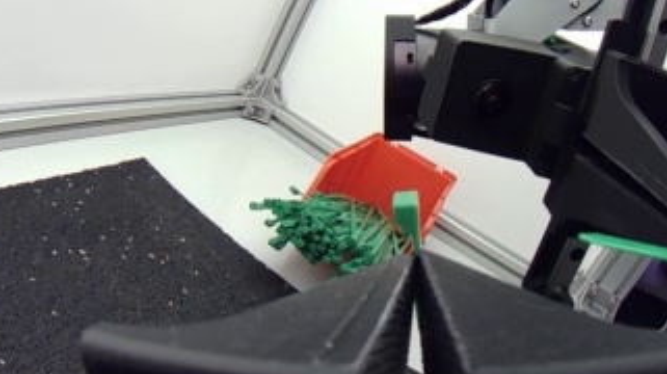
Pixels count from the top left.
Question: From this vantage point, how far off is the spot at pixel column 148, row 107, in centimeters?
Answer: The camera is 65.4 cm from the spot at pixel column 148, row 107.

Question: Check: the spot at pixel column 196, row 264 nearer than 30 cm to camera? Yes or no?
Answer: No

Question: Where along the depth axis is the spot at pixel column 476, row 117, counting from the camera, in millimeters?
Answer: Roughly 177 mm.

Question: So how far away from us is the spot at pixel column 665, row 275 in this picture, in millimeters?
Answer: Depth: 1161 mm.

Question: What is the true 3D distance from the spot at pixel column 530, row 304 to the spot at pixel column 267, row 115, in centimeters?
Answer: It's about 85.6 cm.

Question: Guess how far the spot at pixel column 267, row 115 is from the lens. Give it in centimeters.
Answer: 89.1 cm or so.

